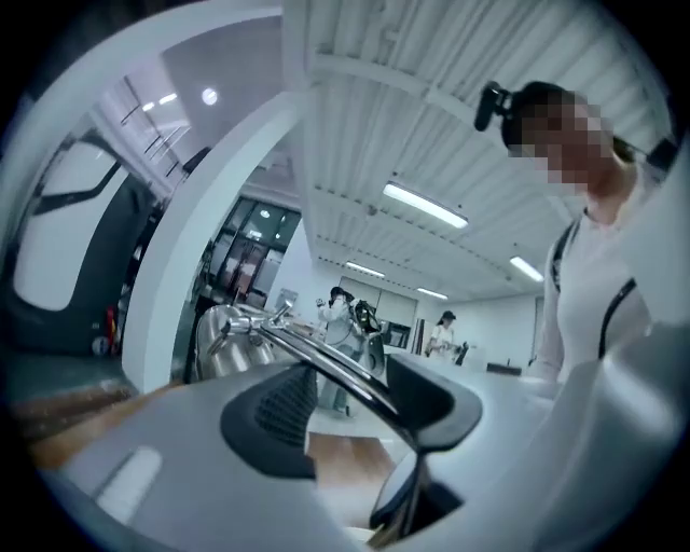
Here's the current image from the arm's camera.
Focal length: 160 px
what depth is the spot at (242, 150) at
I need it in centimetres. It's 69.4 cm away.
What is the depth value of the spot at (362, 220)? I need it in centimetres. Maybe 286.7 cm.
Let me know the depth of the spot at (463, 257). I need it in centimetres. That's 266.9 cm.
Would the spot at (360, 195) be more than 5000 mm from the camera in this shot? no
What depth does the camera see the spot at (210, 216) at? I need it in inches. Maybe 27.4 in.
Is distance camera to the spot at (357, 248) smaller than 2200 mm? no
